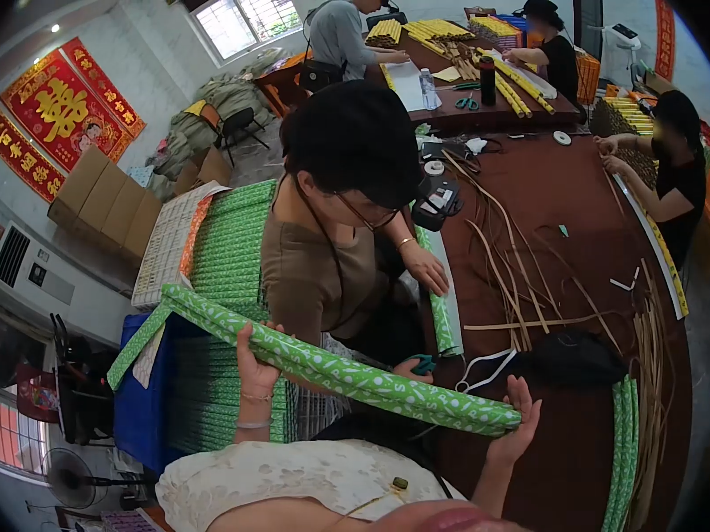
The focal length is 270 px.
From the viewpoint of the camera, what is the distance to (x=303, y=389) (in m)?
1.116

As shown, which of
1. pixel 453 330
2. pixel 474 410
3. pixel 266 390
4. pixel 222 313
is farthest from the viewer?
pixel 453 330

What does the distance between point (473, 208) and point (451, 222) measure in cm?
9.5

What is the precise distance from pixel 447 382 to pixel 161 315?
38.13 inches

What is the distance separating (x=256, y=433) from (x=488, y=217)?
0.811m

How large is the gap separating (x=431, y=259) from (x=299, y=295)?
0.365 m

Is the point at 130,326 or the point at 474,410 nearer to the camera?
the point at 474,410

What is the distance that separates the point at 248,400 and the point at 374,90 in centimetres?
48.6

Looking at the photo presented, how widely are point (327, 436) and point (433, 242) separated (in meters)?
0.648

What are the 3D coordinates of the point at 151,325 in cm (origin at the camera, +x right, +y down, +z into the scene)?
(-76.2, 22.0, 79.4)

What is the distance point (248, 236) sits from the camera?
1059mm

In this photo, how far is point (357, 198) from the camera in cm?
37.4

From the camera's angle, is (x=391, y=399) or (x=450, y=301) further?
(x=450, y=301)

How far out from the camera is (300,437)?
3.142ft

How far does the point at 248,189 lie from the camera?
120.1 cm

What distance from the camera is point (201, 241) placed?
1.119 m

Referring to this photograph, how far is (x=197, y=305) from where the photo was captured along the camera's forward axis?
0.442 metres

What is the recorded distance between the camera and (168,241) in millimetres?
1080

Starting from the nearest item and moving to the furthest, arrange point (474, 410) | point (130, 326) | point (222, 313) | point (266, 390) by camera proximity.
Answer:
1. point (474, 410)
2. point (266, 390)
3. point (222, 313)
4. point (130, 326)

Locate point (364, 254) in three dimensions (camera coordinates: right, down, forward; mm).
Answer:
(22, -28, 660)

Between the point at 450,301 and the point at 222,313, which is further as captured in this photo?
the point at 450,301

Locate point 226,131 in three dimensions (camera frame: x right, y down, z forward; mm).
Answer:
(-1409, -1513, 2515)

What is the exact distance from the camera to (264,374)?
0.388 meters
